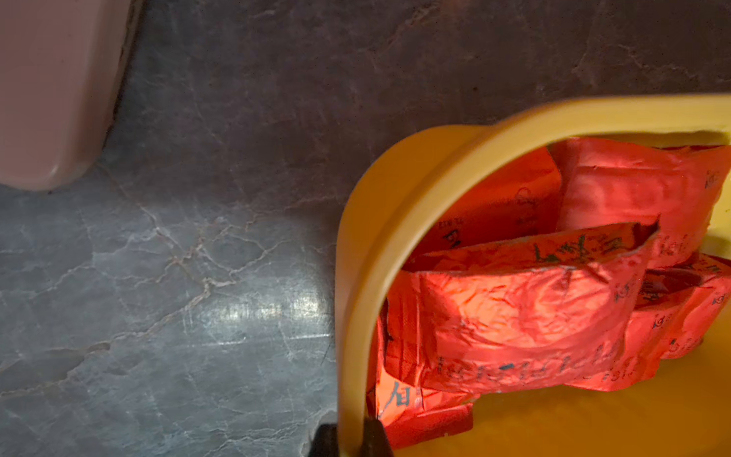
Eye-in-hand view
**At what distance from the camera does the spot at (654,401) appear?**
187 millimetres

**Estimate depth: the spot at (54,33).**
89 millimetres

**What depth does the camera see the spot at (178,363) at?**
153 millimetres

**How far away from the viewer does the spot at (1,171) sit?**
95 millimetres

**How far into the scene is the spot at (532,307), counting from the camera?**
101 millimetres

**What's the camera depth reading for the spot at (277,394)?**
168 millimetres

**Please tell me the depth of the spot at (122,204) as seen from the camera.**
130 millimetres

**How far are the spot at (1,171) and the spot at (54,33) from each other?**
42 millimetres

